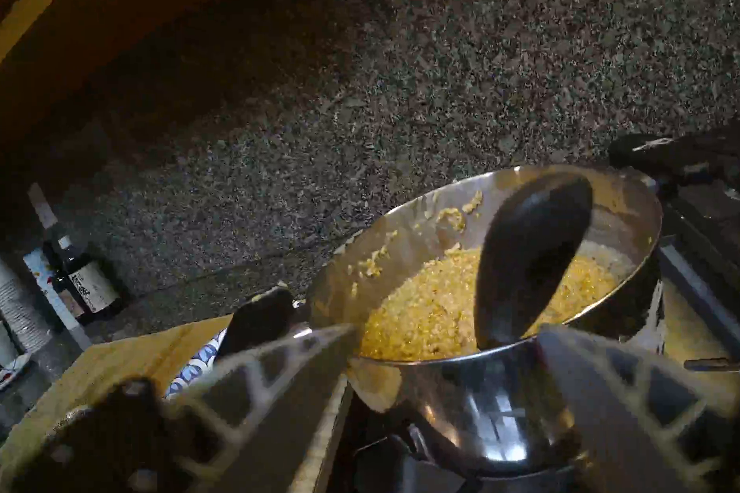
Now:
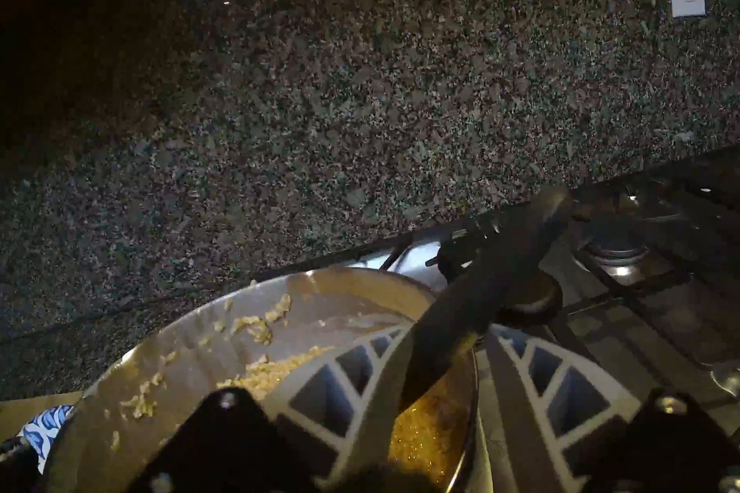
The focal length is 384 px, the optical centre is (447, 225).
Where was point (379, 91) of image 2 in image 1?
[527, 43]
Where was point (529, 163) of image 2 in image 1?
[673, 104]
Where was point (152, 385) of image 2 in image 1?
[380, 254]
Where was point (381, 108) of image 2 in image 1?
[529, 59]
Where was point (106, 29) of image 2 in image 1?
[288, 8]
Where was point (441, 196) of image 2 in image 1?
[586, 139]
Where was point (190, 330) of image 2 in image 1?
[407, 215]
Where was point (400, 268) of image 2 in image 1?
hidden
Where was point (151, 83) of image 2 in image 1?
[332, 52]
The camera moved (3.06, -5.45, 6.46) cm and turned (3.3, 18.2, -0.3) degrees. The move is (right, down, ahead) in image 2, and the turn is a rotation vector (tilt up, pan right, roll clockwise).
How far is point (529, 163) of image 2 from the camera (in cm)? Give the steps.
Match in image 1: (673, 104)
Lens distortion: too large to triangulate
Depth by eye ≈ 59.0 cm
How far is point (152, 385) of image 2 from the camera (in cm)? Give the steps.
Match in image 1: (380, 254)
Lens distortion: too large to triangulate
Depth by eye ≈ 19.7 cm
